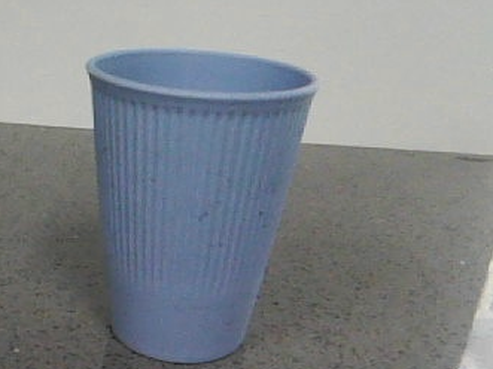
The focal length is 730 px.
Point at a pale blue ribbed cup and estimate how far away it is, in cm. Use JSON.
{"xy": [200, 128], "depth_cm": 22.9}
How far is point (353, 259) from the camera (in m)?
0.38
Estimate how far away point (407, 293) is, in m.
0.35
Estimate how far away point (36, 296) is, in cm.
32.2
